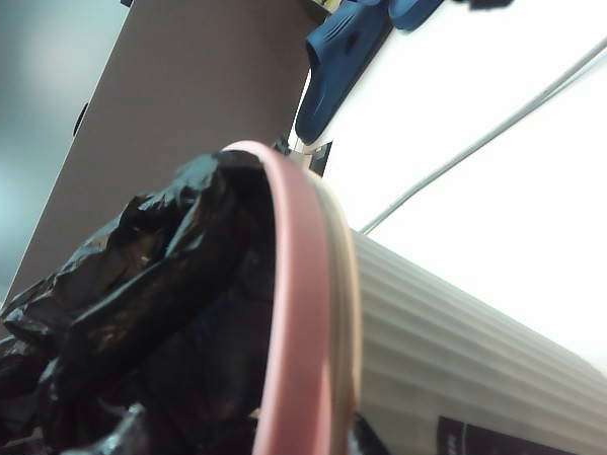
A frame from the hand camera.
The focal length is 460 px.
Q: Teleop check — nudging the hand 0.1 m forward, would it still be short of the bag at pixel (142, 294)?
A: No.
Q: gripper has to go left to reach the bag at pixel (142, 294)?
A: Yes.
